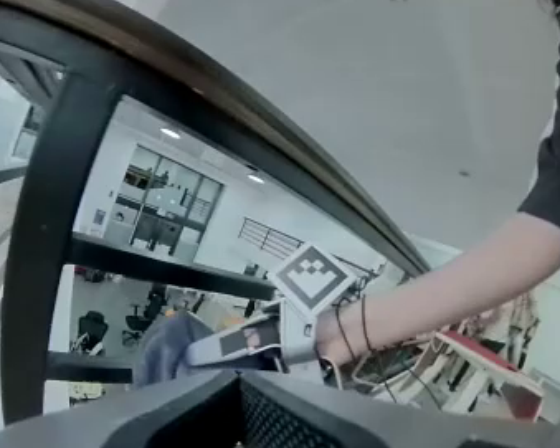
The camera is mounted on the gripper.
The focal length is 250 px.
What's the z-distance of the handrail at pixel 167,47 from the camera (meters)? Depth: 0.21 meters.
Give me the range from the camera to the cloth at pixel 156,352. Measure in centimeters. Its depth is about 22 centimeters.
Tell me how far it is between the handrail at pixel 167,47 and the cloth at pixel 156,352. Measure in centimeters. Around 32 centimeters.
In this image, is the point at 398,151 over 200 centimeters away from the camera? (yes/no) yes
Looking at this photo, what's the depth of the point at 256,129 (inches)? About 13 inches from the camera.
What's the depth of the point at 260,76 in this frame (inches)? 168 inches.
